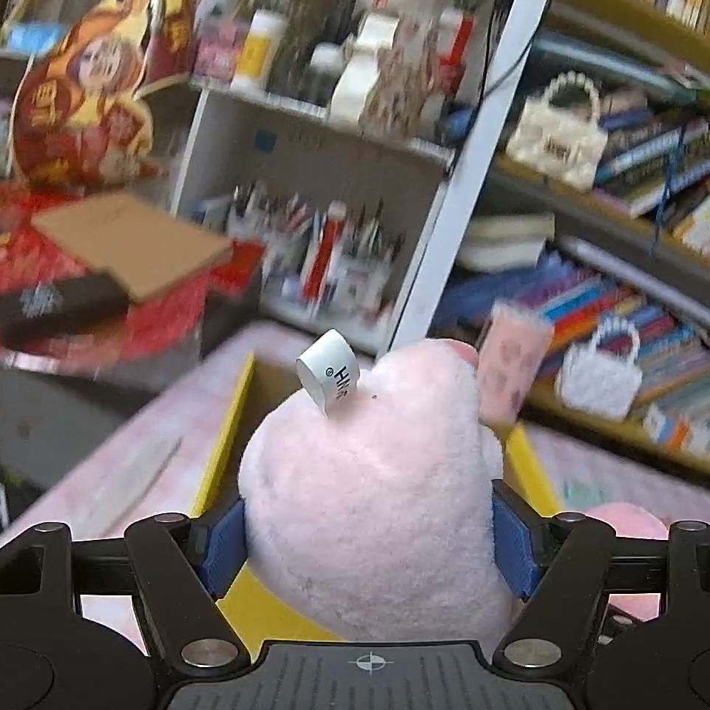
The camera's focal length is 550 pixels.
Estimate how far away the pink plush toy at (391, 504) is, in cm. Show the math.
Physical span ≈ 5.6 cm
Endpoints: (245, 518), (491, 495)
Apparent span = √((491 − 245)² + (518 − 495)²) = 247 px
Depth = focal length × physical span ÷ apparent span = 550 × 5.6 ÷ 247 = 12.5 cm
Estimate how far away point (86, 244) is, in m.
0.672
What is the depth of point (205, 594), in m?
0.074
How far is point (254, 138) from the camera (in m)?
1.012
